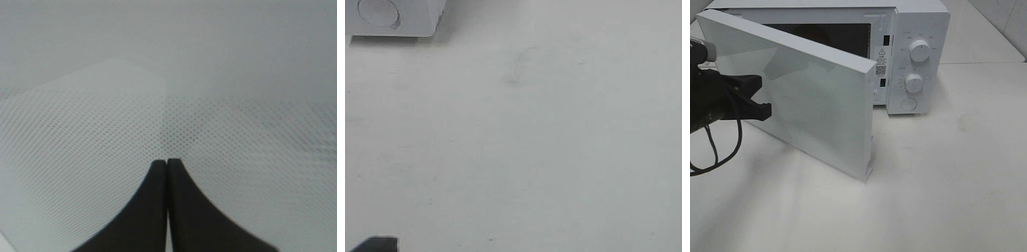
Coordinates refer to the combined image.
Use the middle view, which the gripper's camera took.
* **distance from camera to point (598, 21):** 0.556 m
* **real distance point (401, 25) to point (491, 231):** 0.226 m
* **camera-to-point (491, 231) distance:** 0.398 m
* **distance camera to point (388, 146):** 0.457 m
